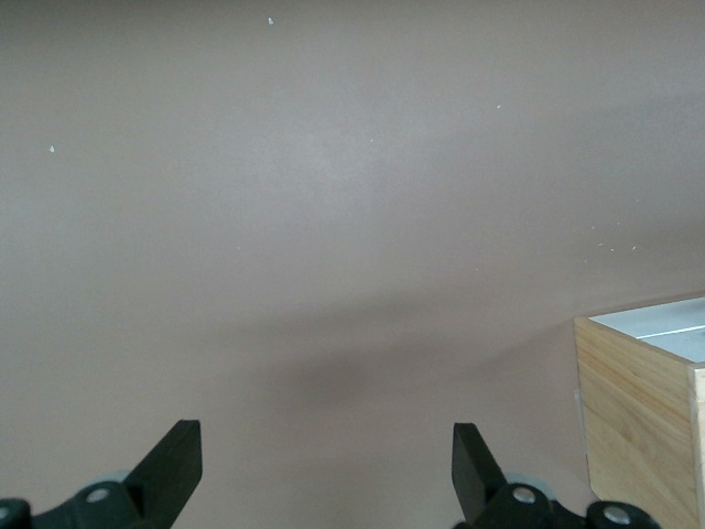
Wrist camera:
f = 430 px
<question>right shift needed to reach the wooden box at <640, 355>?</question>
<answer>yes</answer>
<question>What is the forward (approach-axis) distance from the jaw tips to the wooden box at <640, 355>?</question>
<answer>291 millimetres in the pointing direction.</answer>
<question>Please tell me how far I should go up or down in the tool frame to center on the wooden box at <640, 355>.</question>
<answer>You'd move 57 millimetres down.</answer>
